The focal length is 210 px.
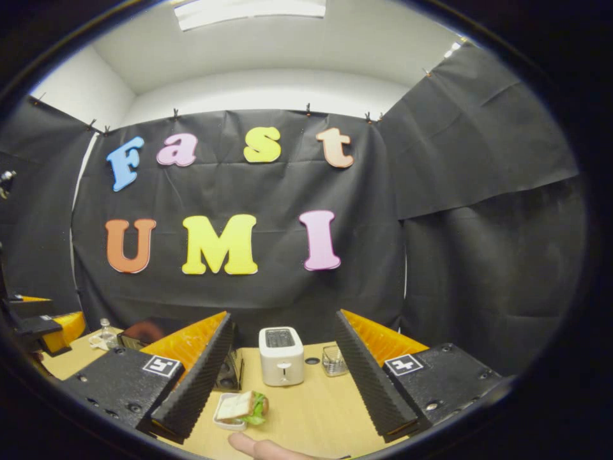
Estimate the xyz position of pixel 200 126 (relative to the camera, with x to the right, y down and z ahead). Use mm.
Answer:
(-568, -675, 908)

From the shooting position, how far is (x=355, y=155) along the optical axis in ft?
3.474

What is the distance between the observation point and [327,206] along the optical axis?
98.1cm

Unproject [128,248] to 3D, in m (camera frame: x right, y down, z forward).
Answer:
(-0.869, 0.102, 0.721)

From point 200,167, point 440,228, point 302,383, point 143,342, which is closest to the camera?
point 143,342

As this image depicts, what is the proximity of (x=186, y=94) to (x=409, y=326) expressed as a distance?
6.920 ft

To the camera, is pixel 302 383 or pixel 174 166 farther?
pixel 174 166

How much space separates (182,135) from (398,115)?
1213mm

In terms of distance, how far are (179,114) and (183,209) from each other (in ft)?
2.397

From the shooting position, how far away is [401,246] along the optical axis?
38.45 inches

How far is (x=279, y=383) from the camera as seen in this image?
0.445m

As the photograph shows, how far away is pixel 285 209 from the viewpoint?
0.951 m

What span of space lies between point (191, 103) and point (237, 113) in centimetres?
36.6

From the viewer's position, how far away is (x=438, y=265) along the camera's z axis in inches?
28.86

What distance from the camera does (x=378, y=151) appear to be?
107.7cm

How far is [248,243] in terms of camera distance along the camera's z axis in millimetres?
891

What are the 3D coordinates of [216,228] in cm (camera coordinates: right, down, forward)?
(-40.9, -1.0, 87.6)

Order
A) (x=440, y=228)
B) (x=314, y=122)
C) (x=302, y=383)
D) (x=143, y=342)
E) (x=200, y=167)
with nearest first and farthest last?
(x=143, y=342)
(x=302, y=383)
(x=440, y=228)
(x=200, y=167)
(x=314, y=122)

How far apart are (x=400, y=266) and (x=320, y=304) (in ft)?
1.495

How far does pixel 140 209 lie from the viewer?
30.29 inches

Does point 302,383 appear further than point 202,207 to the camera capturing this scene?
No

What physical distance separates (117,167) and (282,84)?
1290mm

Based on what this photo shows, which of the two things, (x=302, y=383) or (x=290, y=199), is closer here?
(x=302, y=383)
